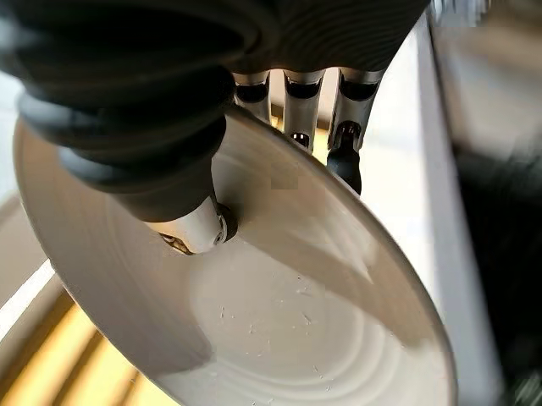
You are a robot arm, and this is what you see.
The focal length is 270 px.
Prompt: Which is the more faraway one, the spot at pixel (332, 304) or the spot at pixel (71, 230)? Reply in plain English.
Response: The spot at pixel (71, 230) is more distant.

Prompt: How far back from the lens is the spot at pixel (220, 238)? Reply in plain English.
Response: 11.3 cm from the camera.

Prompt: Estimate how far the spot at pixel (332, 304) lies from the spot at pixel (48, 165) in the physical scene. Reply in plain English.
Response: Somewhere around 15.1 cm.

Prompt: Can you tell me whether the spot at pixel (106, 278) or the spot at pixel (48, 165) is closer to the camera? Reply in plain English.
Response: I'd say the spot at pixel (48, 165).

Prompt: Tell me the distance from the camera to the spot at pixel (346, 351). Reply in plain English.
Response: It's about 13.6 cm away.

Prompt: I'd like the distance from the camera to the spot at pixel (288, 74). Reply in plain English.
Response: 11.8 cm, roughly.

